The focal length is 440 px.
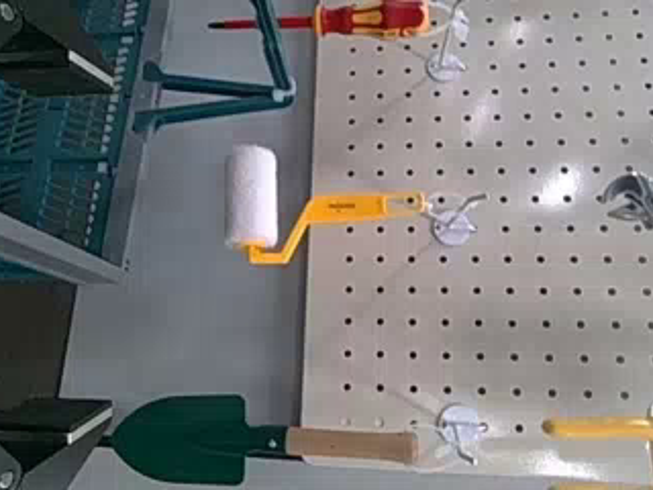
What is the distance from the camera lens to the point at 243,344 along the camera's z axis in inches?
17.31

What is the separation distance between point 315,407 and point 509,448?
165mm

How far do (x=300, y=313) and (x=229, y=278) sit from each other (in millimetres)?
85

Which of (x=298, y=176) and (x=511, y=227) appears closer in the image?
(x=511, y=227)

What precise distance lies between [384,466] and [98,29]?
1.447 ft

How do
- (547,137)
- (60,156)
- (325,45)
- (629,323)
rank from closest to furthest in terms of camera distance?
1. (60,156)
2. (629,323)
3. (547,137)
4. (325,45)

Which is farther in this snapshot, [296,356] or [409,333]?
[296,356]

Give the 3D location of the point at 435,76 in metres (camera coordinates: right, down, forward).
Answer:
(0.113, -0.174, 0.456)

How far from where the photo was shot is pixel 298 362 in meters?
0.428

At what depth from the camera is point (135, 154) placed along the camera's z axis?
328mm

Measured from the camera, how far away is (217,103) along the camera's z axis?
0.334 meters

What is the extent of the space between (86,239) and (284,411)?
9.22 inches

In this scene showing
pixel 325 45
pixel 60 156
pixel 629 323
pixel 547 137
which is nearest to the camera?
pixel 60 156

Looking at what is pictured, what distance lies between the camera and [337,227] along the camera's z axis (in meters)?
0.428

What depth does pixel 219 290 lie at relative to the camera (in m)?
0.457

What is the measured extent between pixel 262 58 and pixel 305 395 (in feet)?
1.261

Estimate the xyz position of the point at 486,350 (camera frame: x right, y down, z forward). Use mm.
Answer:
(140, 92, 385)

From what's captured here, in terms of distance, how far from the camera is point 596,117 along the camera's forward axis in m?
0.427

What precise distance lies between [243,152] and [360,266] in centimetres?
15.1

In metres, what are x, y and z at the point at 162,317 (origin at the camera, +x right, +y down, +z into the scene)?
(-0.170, 0.075, 0.456)

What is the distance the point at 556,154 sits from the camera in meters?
0.422

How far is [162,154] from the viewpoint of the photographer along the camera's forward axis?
50.8cm

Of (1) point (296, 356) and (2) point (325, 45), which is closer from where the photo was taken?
(1) point (296, 356)
